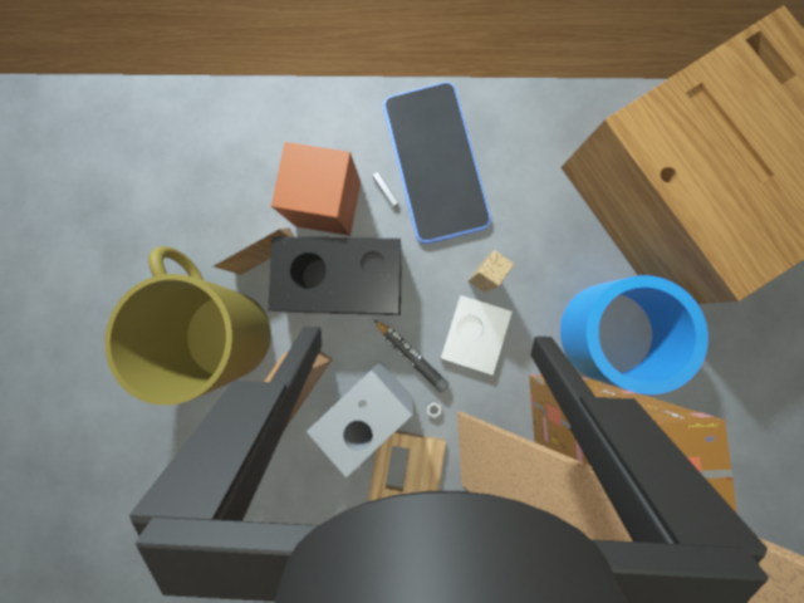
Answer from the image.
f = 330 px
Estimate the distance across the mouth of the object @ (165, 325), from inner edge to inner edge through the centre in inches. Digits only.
3.5
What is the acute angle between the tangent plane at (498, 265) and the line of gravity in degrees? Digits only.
90
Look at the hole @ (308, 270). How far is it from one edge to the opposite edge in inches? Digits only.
1.3
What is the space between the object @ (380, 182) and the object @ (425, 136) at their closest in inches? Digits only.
0.3
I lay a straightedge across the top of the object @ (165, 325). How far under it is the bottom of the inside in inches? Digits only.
3.0
